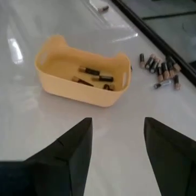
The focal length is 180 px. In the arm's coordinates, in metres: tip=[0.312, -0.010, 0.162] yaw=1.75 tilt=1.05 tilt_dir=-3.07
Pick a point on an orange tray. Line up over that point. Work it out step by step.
Orange tray: at (84, 70)
Going straight down, the gripper lands at: (88, 188)
Gap right in the image ≈ -0.021 m
Gap up in the image ≈ 0.212 m
Image right, in the arm's axes = (cos(yaw), sin(yaw)) = (cos(1.75), sin(1.75)) = (-0.178, 0.984)
Image up, in the arm's axes = (-sin(yaw), cos(yaw)) = (-0.984, -0.178)
Move = gap right * image right + gap up * image up = -0.021 * (-0.178, 0.984) + 0.212 * (-0.984, -0.178) = (-0.205, -0.058) m
Goal = tip + move = (0.312, -0.010) + (-0.205, -0.058) = (0.107, -0.068) m
Distance to move = sqrt((-0.205)^2 + (-0.058)^2) = 0.213 m
Lined up before the move (within 0.02 m)? 0.213 >= 0.02, so no
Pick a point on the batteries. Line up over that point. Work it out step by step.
Batteries: at (164, 67)
Going straight down, the gripper lands at: (88, 188)
Gap right in the image ≈ 0.167 m
Gap up in the image ≈ 0.265 m
Image right, in the arm's axes = (cos(yaw), sin(yaw)) = (cos(1.75), sin(1.75)) = (-0.178, 0.984)
Image up, in the arm's axes = (-sin(yaw), cos(yaw)) = (-0.984, -0.178)
Move = gap right * image right + gap up * image up = 0.167 * (-0.178, 0.984) + 0.265 * (-0.984, -0.178) = (-0.290, 0.117) m
Goal = tip + move = (0.312, -0.010) + (-0.290, 0.117) = (0.022, 0.107) m
Distance to move = sqrt((-0.290)^2 + 0.117^2) = 0.313 m
Lined up before the move (within 0.02 m)? 0.313 >= 0.02, so no
